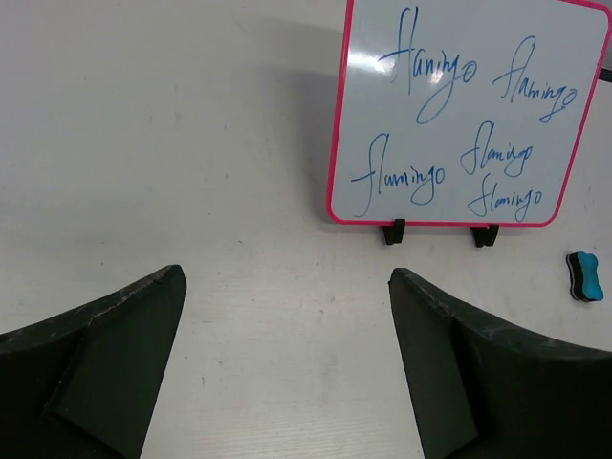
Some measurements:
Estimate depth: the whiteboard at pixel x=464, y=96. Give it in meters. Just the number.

0.433

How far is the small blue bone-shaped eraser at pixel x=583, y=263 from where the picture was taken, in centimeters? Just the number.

54.7

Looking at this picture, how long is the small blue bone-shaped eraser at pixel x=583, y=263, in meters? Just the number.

0.074

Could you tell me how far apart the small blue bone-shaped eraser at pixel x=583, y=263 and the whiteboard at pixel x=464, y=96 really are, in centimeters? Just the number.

32.6

